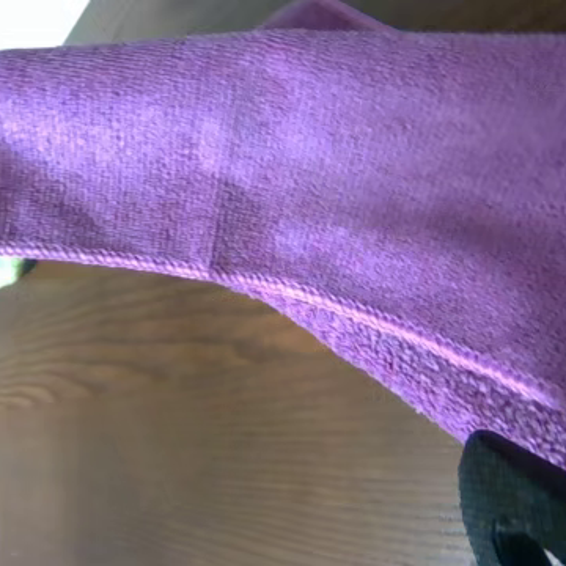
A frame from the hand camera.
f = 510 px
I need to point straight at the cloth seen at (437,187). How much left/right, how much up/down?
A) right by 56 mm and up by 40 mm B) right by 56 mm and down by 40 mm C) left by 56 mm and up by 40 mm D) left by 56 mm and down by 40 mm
A) right by 56 mm and up by 40 mm

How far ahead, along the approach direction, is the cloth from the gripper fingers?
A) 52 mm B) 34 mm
A) 52 mm

